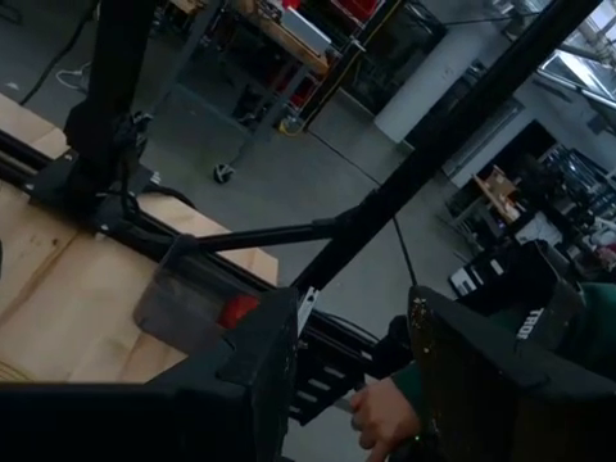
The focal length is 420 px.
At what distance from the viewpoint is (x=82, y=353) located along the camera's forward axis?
18.99 inches

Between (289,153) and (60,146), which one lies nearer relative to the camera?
(60,146)

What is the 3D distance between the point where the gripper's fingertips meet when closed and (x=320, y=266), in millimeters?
555

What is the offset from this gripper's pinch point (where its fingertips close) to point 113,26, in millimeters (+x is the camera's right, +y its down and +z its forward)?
(-217, -235, 333)

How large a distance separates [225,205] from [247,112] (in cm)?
107.1

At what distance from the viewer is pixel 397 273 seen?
134.61 inches

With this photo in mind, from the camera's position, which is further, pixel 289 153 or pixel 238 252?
pixel 289 153

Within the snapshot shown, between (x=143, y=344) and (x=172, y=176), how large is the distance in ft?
6.485

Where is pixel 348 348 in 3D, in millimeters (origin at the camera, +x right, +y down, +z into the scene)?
(77, 221, 778)

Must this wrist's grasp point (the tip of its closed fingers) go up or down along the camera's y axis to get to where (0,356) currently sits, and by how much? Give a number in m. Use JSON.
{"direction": "down", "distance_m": 0.107}

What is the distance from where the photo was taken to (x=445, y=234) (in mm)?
5087

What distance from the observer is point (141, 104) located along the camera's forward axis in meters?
2.649

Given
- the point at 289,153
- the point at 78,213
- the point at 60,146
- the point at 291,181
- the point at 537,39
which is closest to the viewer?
the point at 537,39

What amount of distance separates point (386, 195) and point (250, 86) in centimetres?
303.4

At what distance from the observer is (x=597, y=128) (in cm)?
476.1

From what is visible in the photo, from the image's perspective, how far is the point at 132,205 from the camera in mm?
660

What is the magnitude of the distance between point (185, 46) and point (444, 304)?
2611 millimetres

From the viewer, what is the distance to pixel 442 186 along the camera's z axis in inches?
224.09

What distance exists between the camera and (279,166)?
3437 mm

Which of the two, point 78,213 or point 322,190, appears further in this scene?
point 322,190

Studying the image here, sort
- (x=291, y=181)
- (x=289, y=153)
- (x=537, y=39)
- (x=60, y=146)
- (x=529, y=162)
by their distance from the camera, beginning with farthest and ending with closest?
(x=529, y=162) → (x=289, y=153) → (x=291, y=181) → (x=60, y=146) → (x=537, y=39)

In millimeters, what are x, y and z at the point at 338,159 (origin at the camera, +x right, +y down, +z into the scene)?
(339, -790, 4618)

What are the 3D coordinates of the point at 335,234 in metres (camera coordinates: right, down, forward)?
(0.043, 0.005, 0.631)

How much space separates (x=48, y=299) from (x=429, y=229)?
478.6cm

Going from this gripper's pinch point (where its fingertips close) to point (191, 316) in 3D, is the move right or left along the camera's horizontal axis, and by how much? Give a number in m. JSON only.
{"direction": "left", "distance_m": 0.162}

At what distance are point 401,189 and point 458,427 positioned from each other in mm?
522

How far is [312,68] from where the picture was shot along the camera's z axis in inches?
91.45
